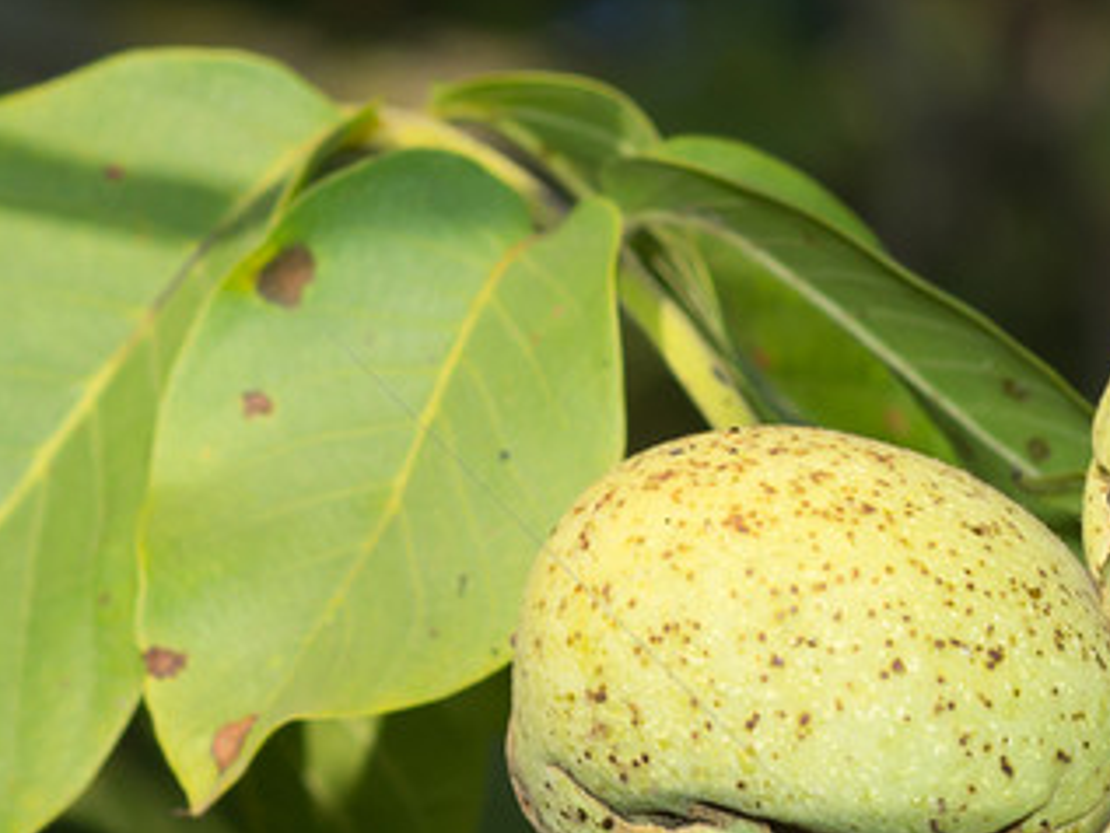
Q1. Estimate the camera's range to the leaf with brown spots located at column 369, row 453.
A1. ~13.0 inches

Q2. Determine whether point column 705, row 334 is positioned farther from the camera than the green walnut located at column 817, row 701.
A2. yes

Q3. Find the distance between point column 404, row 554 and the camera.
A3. ~12.9 inches

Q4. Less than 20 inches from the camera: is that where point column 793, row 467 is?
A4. yes

